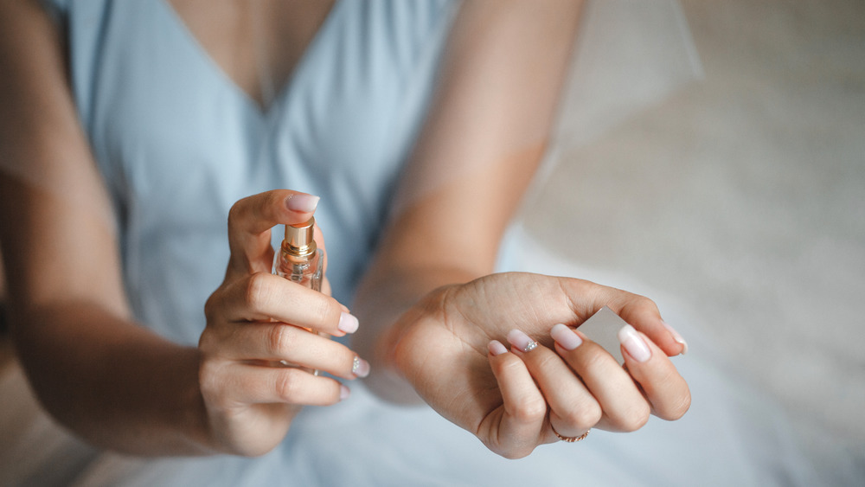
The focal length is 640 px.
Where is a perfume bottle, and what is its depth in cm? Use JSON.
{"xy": [300, 263], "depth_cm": 31.7}
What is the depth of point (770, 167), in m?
0.46
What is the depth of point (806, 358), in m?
0.45
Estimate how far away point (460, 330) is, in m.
0.36
